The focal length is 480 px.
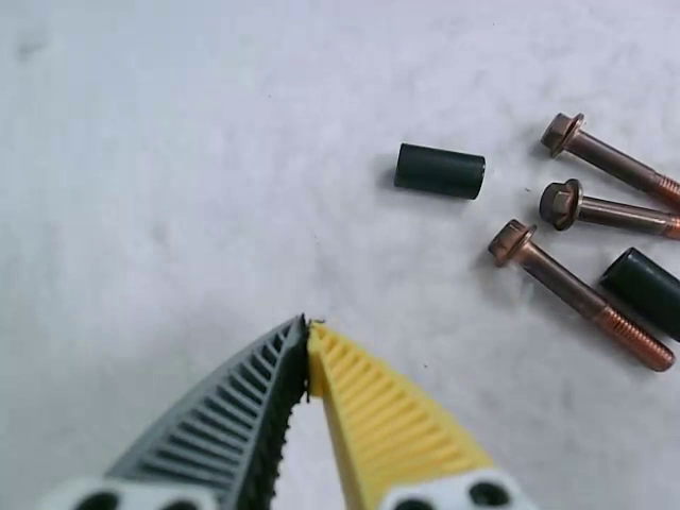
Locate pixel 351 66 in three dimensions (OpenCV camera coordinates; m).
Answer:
(0.008, -0.076, 0.201)

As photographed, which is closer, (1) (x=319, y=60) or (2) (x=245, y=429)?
(2) (x=245, y=429)

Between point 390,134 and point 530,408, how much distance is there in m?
0.11

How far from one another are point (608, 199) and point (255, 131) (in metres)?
0.14

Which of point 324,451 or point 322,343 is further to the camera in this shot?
point 324,451

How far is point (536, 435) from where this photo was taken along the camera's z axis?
6.03 inches

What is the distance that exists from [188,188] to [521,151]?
129 mm

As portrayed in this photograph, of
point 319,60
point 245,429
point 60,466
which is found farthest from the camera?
point 319,60

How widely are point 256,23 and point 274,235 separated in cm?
9.8

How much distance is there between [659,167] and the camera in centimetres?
18.8

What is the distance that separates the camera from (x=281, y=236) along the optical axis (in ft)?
0.57

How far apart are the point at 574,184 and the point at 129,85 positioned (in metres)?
0.17

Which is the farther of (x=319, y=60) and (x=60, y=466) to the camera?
(x=319, y=60)

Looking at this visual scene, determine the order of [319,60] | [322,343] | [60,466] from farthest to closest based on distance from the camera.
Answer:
[319,60]
[60,466]
[322,343]

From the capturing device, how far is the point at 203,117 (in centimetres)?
19.1

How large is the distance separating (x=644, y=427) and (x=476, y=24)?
0.553 ft

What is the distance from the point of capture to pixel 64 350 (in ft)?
0.52

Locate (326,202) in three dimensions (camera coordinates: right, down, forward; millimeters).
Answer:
(-2, -18, 180)

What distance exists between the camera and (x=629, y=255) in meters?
0.16

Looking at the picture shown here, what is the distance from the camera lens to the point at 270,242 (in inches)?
6.83

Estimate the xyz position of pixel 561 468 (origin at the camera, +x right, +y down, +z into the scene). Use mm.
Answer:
(71, 68, 150)

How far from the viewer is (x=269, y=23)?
0.680 ft

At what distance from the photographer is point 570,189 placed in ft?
0.56
